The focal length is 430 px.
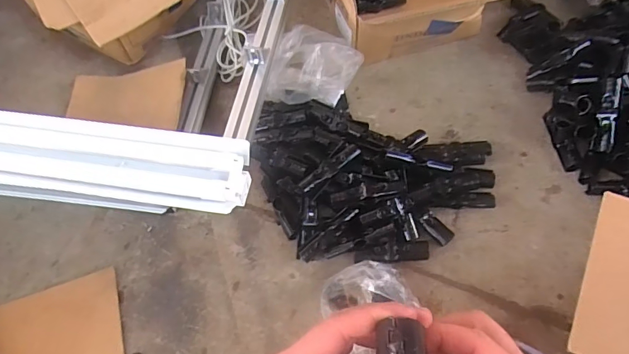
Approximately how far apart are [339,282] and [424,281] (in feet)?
0.490

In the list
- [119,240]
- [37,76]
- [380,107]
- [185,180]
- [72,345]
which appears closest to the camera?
[185,180]

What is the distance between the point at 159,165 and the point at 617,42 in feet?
2.996

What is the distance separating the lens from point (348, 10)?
95.6cm

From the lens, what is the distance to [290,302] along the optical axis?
76.0 centimetres

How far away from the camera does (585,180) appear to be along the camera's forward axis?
816mm

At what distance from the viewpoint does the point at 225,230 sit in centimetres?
82.4

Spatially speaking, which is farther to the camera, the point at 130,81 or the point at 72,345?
the point at 130,81

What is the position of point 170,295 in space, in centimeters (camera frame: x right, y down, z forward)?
(-25.7, 21.0, 77.0)

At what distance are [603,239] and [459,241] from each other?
8.75 inches

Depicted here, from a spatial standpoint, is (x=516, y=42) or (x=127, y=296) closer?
(x=127, y=296)

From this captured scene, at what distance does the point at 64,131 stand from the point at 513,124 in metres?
0.869

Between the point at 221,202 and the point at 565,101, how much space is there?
0.706 metres

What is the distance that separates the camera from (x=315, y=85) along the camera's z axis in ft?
2.894

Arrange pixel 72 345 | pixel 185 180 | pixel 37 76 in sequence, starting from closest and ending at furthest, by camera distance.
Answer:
1. pixel 185 180
2. pixel 72 345
3. pixel 37 76

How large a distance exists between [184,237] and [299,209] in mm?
226

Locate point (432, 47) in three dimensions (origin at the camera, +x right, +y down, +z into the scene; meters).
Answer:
(0.286, -0.312, 1.041)

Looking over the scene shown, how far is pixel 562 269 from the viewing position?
746 mm

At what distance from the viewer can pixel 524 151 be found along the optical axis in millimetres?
878

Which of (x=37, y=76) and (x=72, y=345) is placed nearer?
(x=72, y=345)

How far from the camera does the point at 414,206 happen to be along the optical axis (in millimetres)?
774

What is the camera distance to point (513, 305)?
2.358 ft

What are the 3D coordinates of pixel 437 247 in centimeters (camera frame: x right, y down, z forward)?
(22.1, 12.6, 77.5)
